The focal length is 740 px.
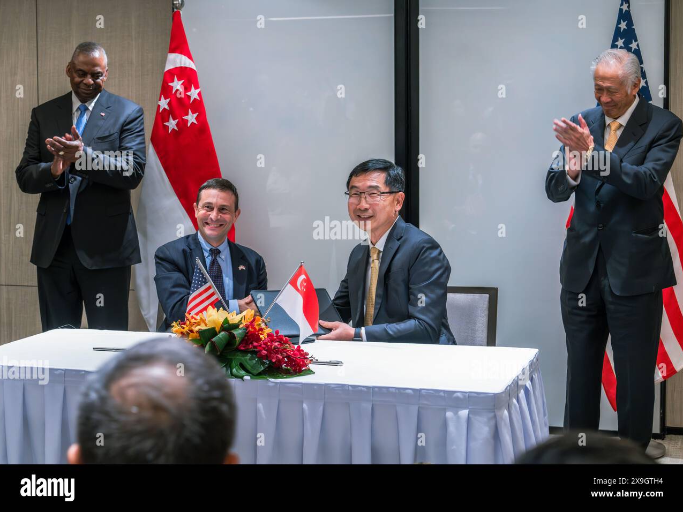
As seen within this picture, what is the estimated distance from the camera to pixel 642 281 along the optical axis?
326 centimetres

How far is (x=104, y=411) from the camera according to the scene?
2.58 ft

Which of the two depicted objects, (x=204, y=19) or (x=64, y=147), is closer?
(x=64, y=147)

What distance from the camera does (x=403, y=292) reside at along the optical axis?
10.3ft

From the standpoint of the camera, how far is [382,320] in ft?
10.5

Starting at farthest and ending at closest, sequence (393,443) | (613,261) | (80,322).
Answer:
(80,322), (613,261), (393,443)

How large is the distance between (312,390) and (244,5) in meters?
3.07

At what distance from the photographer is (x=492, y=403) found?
2.07 meters

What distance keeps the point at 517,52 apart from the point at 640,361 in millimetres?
1873

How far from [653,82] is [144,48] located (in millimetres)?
3036

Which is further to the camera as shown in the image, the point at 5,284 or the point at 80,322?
the point at 5,284

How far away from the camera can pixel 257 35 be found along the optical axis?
4.53m

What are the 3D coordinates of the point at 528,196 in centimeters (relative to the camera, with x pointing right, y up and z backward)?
(107, 34, -424)

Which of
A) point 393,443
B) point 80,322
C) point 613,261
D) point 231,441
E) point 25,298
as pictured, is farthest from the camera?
point 25,298

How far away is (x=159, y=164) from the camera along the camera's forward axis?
4446 mm

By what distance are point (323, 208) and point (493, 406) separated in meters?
2.59

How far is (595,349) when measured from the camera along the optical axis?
3.45 m

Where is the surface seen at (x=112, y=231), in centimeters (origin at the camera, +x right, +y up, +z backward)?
(-121, 13, -391)

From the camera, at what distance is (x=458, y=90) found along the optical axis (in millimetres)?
4304

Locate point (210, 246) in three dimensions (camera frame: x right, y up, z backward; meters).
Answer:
(-0.66, 0.05, -3.71)

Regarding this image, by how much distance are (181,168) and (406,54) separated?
4.90 feet

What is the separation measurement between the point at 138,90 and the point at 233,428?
4.25 meters

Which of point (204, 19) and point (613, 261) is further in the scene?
point (204, 19)
